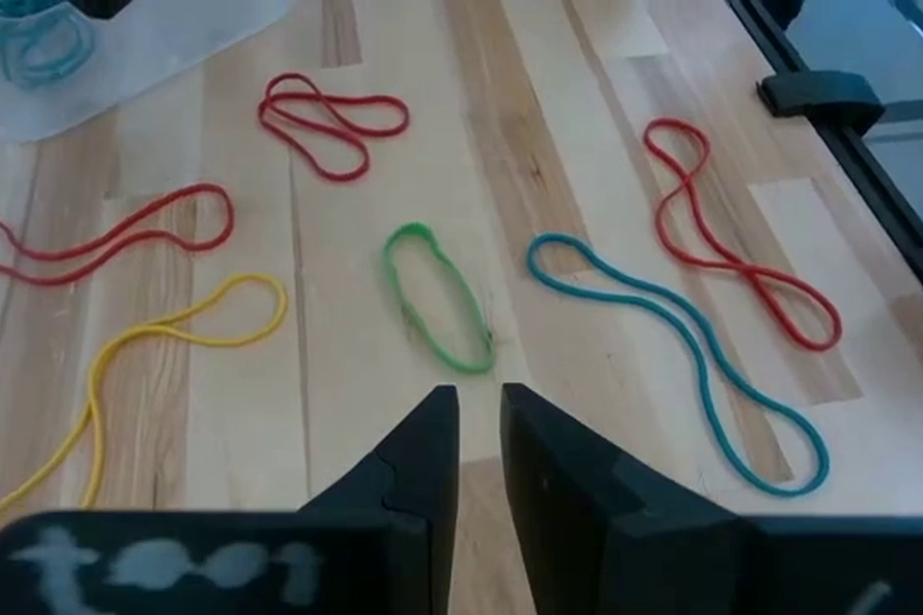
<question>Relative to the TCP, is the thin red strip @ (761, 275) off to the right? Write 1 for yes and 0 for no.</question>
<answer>1</answer>
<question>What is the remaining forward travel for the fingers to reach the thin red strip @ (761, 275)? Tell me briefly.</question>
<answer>I'd say 14.1cm.</answer>
